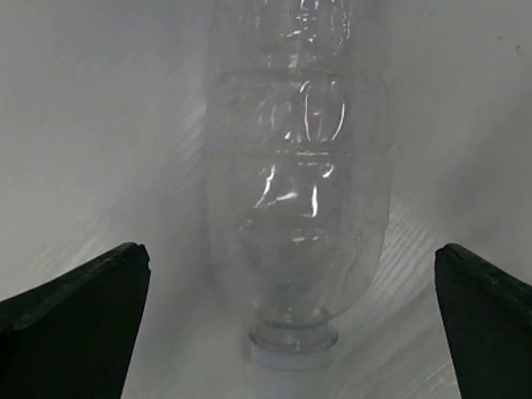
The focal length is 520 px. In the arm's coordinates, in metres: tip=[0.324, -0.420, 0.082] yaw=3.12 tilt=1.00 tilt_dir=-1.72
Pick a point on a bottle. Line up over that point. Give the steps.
Bottle: pixel (298, 133)
Where the gripper would land: (269, 249)
Error right in the image ≈ 0.012 m
Error up in the image ≈ 0.047 m
Image right, in the arm's axes = (cos(yaw), sin(yaw)) = (cos(3.12), sin(3.12)) = (-1.000, 0.022)
Image up, in the arm's axes = (-sin(yaw), cos(yaw)) = (-0.022, -1.000)
Move = error right × image right + error up × image up = 0.012 × (-1.000, 0.022) + 0.047 × (-0.022, -1.000) = (-0.013, -0.047) m
Goal = tip + move = (0.324, -0.420) + (-0.013, -0.047) = (0.311, -0.467) m
Distance to move = √((-0.013)² + (-0.047)²) = 0.049 m
Lined up before the move (within 0.02 m)? 0.049 ≥ 0.02, so no
